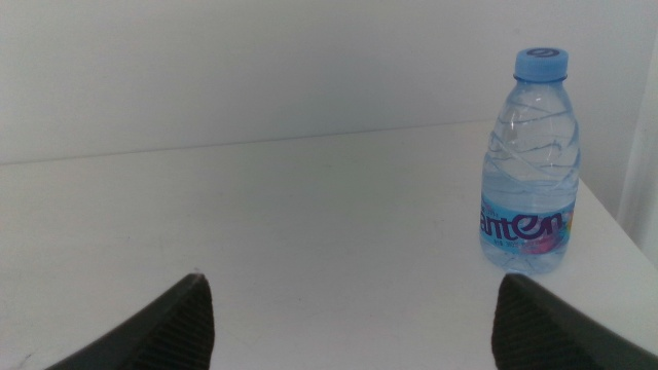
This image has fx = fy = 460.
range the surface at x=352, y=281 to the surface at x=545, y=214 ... 0.15 m
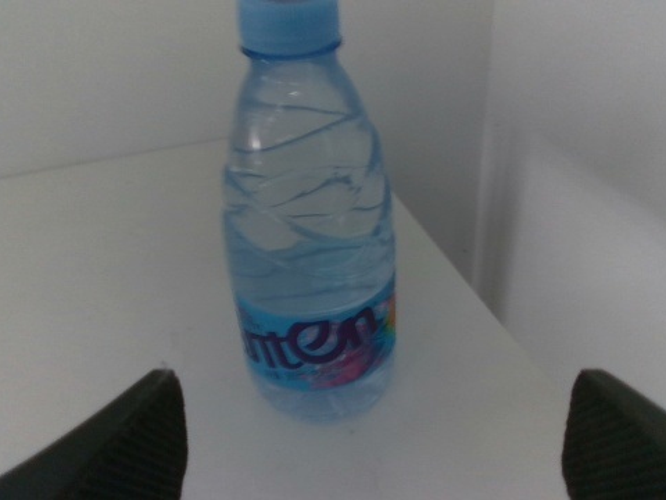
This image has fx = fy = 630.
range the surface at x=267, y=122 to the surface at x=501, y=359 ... 0.16 m
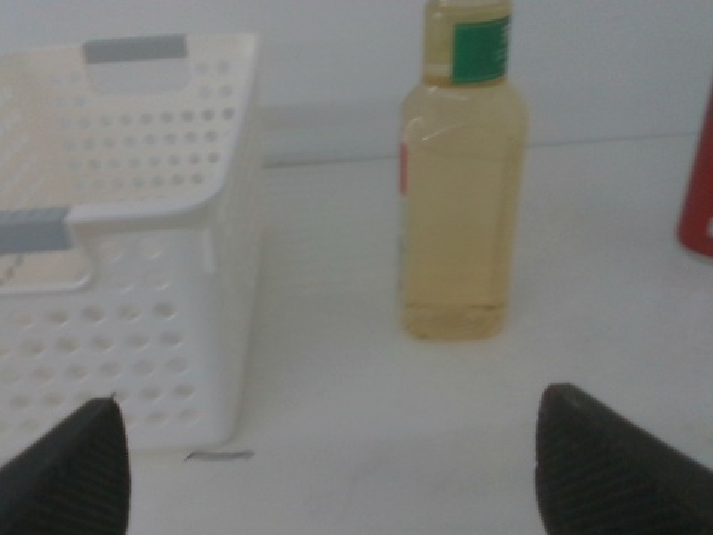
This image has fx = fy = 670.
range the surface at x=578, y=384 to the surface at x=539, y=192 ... 0.24 m
